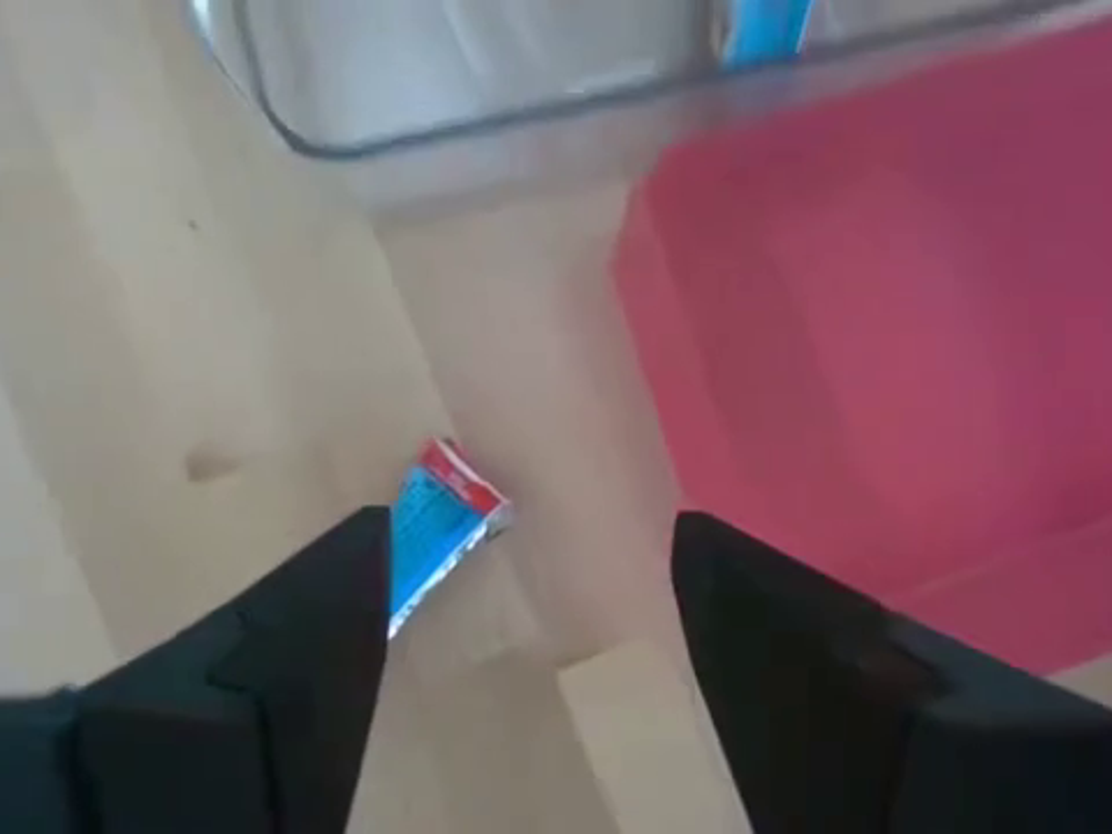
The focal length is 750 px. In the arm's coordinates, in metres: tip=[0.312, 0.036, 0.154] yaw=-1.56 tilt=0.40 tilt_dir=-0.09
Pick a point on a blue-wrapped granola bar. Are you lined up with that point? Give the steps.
Blue-wrapped granola bar: pixel (434, 531)
Where the gripper would land: (483, 484)
Gap right in the picture ≈ -0.016 m
Gap up in the picture ≈ -0.016 m
Picture right, in the arm's axes = (cos(yaw), sin(yaw)) = (cos(-1.56), sin(-1.56)) = (0.011, -1.000)
Picture up, in the arm's axes = (-sin(yaw), cos(yaw)) = (1.000, 0.011)
Move = gap right × picture right + gap up × picture up = -0.016 × (0.011, -1.000) + (-0.016) × (1.000, 0.011) = (-0.016, 0.016) m
New position = tip + move = (0.312, 0.036) + (-0.016, 0.016) = (0.296, 0.052) m
Distance to move = √((-0.016)² + 0.016²) = 0.023 m
Lined up (within 0.02 m)? 0.023 ≥ 0.02, so no
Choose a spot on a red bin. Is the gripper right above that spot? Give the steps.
Red bin: pixel (913, 348)
Where the gripper would land: (483, 484)
Gap right in the picture ≈ 0.162 m
Gap up in the picture ≈ 0.050 m
Picture right, in the arm's axes = (cos(yaw), sin(yaw)) = (cos(-1.56), sin(-1.56)) = (0.011, -1.000)
Picture up, in the arm's axes = (-sin(yaw), cos(yaw)) = (1.000, 0.011)
Move = gap right × picture right + gap up × picture up = 0.162 × (0.011, -1.000) + 0.050 × (1.000, 0.011) = (0.052, -0.161) m
New position = tip + move = (0.312, 0.036) + (0.052, -0.161) = (0.364, -0.125) m
Distance to move = √(0.052² + (-0.161)²) = 0.169 m
Lined up (within 0.02 m)? 0.169 ≥ 0.02, so no
